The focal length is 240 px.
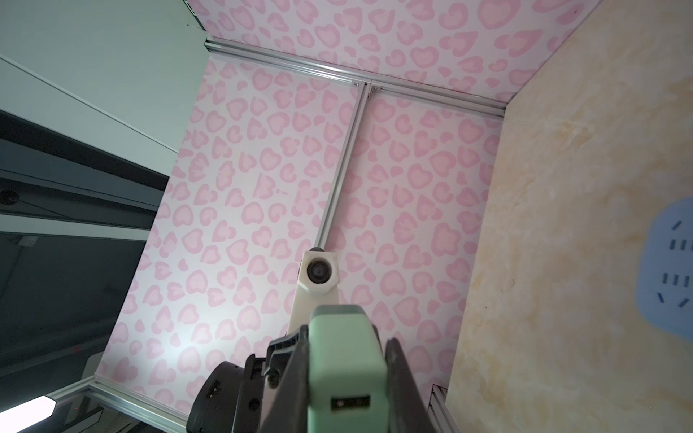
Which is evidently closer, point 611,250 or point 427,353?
point 611,250

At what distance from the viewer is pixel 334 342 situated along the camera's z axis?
0.08 metres

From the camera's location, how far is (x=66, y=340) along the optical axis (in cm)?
182.5

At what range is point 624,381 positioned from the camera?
0.723 feet

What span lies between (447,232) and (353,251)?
0.892 feet

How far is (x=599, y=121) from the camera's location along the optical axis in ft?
1.06

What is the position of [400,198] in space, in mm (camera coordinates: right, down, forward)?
(165, -53, 711)

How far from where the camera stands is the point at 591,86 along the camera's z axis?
357 mm

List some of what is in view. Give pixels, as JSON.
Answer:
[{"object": "round blue power strip", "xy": [671, 270]}]

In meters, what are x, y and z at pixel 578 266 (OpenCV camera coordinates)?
(0.291, 0.056, 0.300)

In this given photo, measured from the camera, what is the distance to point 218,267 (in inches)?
29.07

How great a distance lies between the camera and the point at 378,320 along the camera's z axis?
677 mm

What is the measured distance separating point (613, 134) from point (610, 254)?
5.68 inches

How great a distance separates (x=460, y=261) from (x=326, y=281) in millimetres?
589

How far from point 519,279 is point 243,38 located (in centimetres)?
94.6

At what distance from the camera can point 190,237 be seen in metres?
0.76

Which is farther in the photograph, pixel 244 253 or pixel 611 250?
pixel 244 253

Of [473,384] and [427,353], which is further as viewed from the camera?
[427,353]
